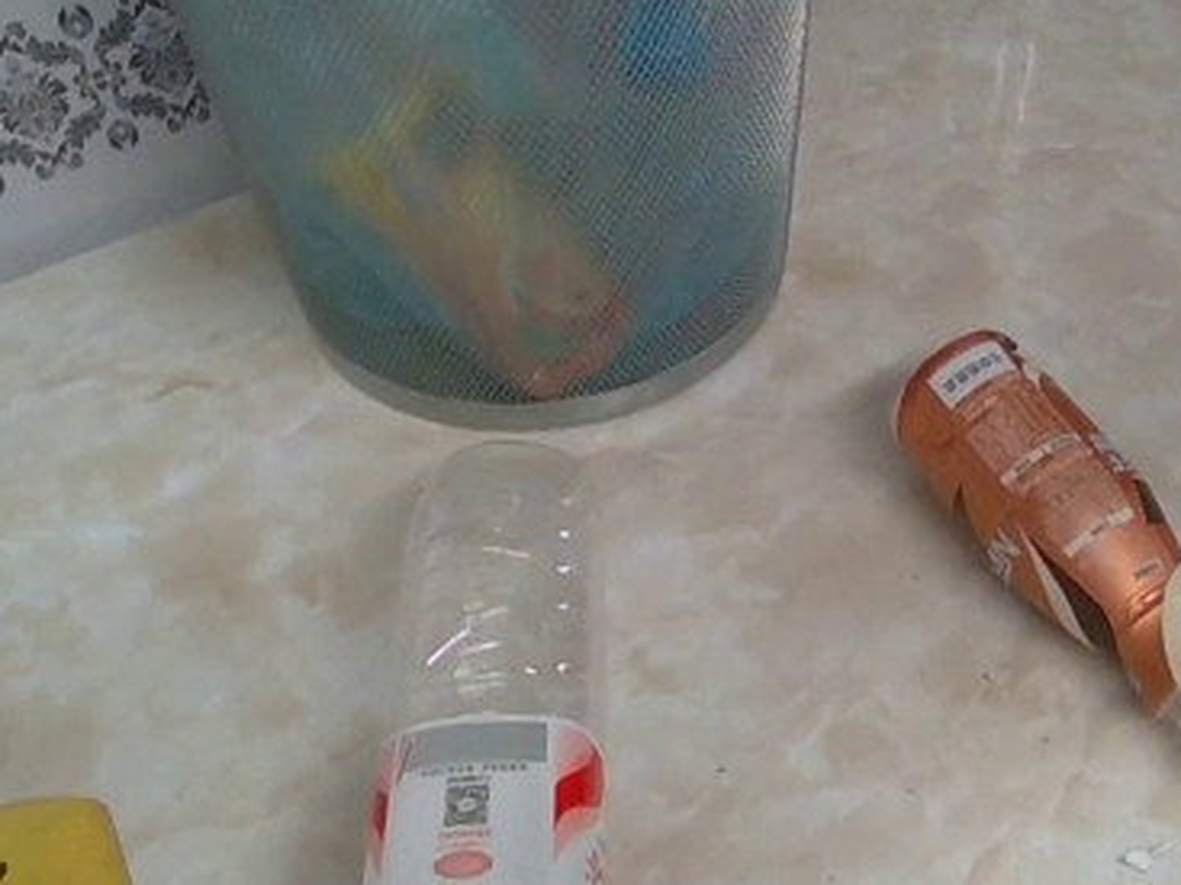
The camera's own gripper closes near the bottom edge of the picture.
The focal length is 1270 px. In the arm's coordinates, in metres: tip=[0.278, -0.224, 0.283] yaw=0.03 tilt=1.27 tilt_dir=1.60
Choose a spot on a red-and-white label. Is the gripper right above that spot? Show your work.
Red-and-white label: pixel (487, 754)
Going straight down, the gripper lands: below the image
Error right in the image ≈ -0.066 m
Error up in the image ≈ 0.133 m
Image right, in the arm's axes = (cos(yaw), sin(yaw)) = (cos(0.03), sin(0.03)) = (1.000, 0.030)
Image up, in the arm's axes = (-sin(yaw), cos(yaw)) = (-0.030, 1.000)
Move = error right × image right + error up × image up = -0.066 × (1.000, 0.030) + 0.133 × (-0.030, 1.000) = (-0.070, 0.131) m
Target = tip + move = (0.278, -0.224) + (-0.070, 0.131) = (0.208, -0.093) m
Distance to move = √((-0.070)² + 0.131²) = 0.149 m
Lined up (within 0.02 m)? 0.149 ≥ 0.02, so no
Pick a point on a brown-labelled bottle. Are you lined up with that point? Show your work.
Brown-labelled bottle: pixel (1073, 529)
Going straight down, the gripper lands: below the image
Error right in the image ≈ 0.104 m
Error up in the image ≈ 0.220 m
Image right, in the arm's axes = (cos(yaw), sin(yaw)) = (cos(0.03), sin(0.03)) = (1.000, 0.030)
Image up, in the arm's axes = (-sin(yaw), cos(yaw)) = (-0.030, 1.000)
Move = error right × image right + error up × image up = 0.104 × (1.000, 0.030) + 0.220 × (-0.030, 1.000) = (0.097, 0.223) m
Target = tip + move = (0.278, -0.224) + (0.097, 0.223) = (0.375, -0.001) m
Distance to move = √(0.097² + 0.223²) = 0.243 m
Lined up (within 0.02 m)? 0.243 ≥ 0.02, so no
